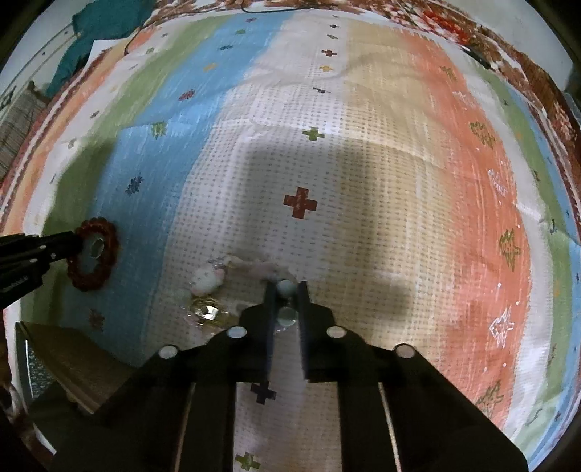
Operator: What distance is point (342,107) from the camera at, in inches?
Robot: 6.4 in
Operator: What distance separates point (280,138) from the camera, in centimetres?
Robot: 15.3 cm
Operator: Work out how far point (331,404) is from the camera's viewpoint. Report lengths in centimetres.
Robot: 10.0 cm
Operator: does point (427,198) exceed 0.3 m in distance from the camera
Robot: No
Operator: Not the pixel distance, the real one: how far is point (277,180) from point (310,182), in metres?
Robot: 0.021 m
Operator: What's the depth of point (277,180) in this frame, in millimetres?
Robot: 142 mm
